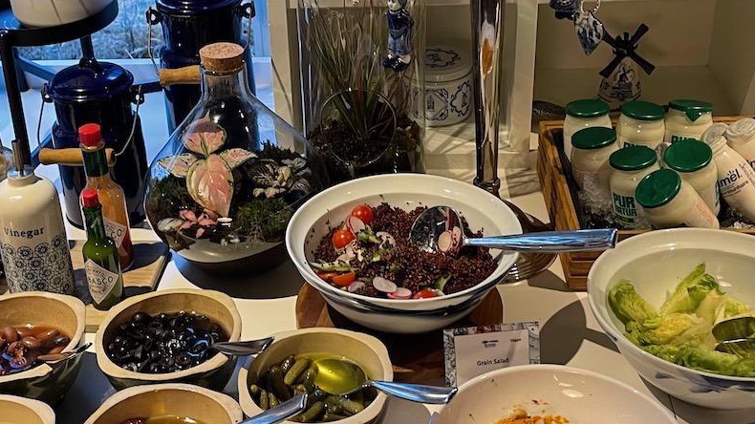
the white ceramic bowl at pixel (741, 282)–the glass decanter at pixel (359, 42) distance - 51 centimeters
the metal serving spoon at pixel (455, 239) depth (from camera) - 156 centimeters
